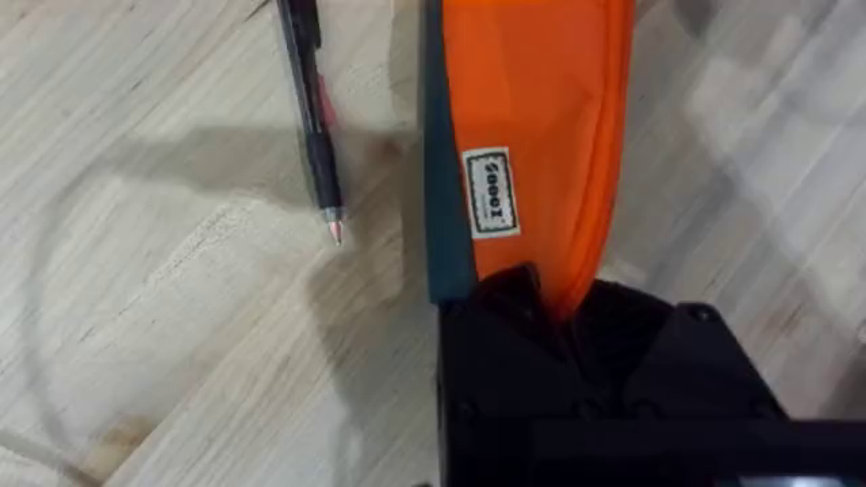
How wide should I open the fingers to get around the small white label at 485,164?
The small white label at 485,164 is roughly 0.7 inches across.
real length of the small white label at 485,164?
The overall length of the small white label at 485,164 works out to 1.3 inches.
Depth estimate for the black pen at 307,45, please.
Measured from the camera, the black pen at 307,45 is 8.7 inches away.
